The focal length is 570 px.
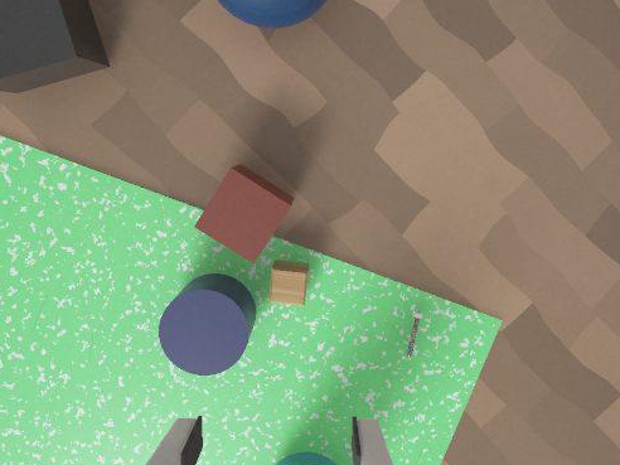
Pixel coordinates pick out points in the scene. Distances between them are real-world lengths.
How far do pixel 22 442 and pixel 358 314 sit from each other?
199 millimetres

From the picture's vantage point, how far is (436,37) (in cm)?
28.6

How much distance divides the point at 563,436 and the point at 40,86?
0.340m

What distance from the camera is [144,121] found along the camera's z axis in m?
0.297

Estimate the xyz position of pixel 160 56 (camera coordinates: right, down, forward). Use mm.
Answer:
(-76, -90, 291)

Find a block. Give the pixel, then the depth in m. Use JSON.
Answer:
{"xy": [245, 212], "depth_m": 0.269}

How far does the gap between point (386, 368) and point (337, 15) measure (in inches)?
7.47

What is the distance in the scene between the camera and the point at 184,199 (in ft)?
0.996

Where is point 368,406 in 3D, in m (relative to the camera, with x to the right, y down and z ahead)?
(0.033, 0.097, 0.320)

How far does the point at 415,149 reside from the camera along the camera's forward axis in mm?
296

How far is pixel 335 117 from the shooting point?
11.58 inches

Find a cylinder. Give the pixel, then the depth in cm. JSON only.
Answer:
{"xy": [208, 324], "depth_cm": 28.0}

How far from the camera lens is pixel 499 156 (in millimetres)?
295

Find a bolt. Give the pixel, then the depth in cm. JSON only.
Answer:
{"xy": [413, 333], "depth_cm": 30.8}

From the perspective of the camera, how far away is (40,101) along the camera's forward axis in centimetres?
29.7

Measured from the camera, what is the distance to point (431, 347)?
1.026 feet

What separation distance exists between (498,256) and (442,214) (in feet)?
0.126
